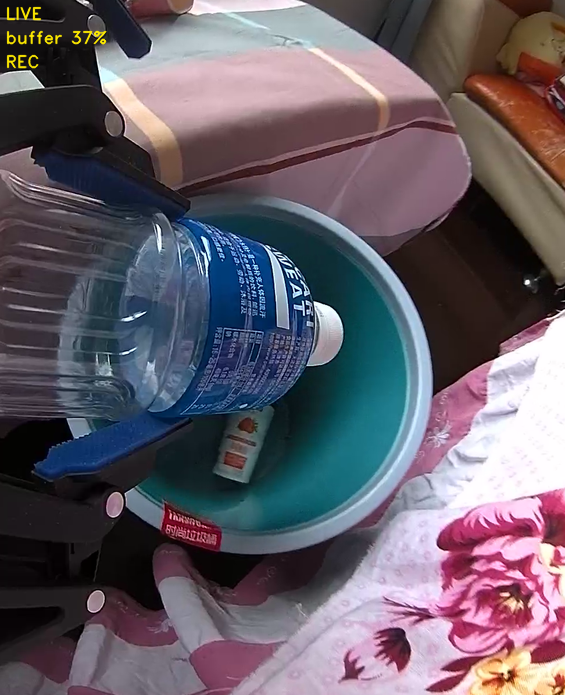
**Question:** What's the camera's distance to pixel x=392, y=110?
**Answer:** approx. 27.2 cm

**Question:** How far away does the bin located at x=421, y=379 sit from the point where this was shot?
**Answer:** approx. 22.9 cm

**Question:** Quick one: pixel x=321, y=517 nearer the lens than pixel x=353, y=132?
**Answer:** yes

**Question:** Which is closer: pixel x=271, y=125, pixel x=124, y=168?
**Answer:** pixel x=124, y=168

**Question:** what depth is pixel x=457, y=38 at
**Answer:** approx. 62.3 cm

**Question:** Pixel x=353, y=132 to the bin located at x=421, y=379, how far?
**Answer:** approx. 21.2 cm

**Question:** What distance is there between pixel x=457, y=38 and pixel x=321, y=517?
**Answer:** approx. 114.7 cm

